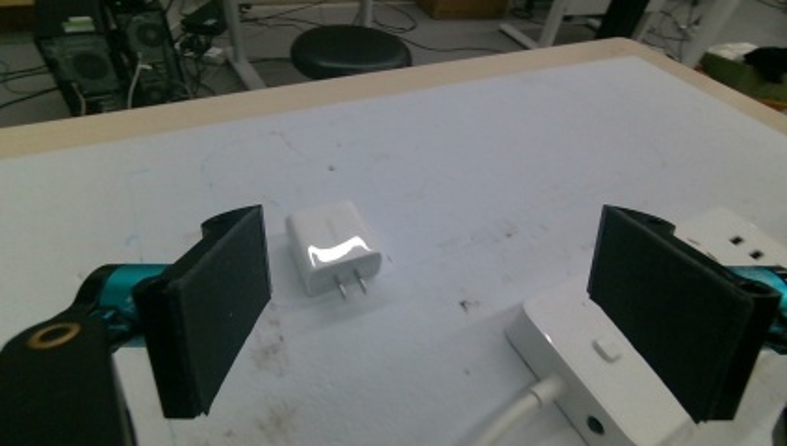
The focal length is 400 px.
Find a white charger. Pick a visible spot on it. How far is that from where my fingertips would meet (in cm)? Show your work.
Where the fingertips would meet: pixel (428, 249), depth: about 11.4 cm
White charger: pixel (336, 255), depth: about 23.6 cm
Forward = object depth - fingertip depth = 23.6 - 11.4 = 12.2 cm
Right of the fingertips: about -4.3 cm
Down from the fingertips: about 1.2 cm
Distance = sqrt(forward^2 + right^2 + down^2) = sqrt(12.2^2 + (-4.3)^2 + 1.2^2) = 13.0 cm
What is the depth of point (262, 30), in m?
2.048
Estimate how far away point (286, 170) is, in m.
0.324
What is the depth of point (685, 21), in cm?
250.9
